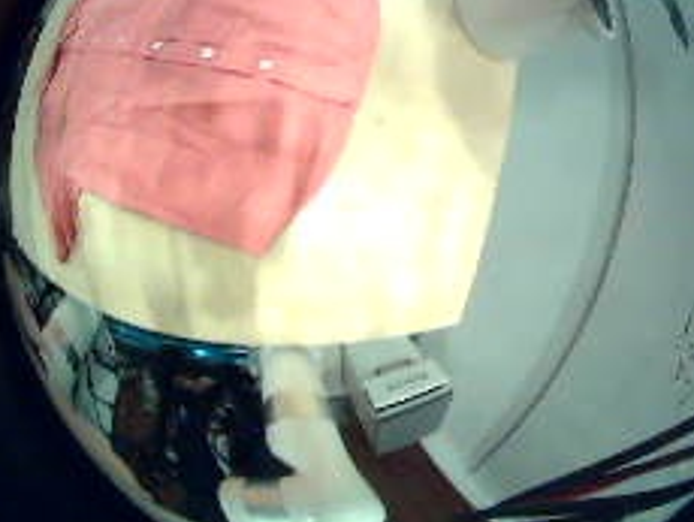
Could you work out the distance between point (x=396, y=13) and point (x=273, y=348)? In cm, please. 54.1 cm
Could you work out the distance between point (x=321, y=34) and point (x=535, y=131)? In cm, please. 83.1 cm
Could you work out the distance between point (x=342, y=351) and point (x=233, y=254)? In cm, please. 120.8 cm
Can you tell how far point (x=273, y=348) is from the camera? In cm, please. 37.6 cm
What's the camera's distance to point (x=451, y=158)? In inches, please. 11.8 in
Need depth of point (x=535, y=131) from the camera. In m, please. 0.540 m
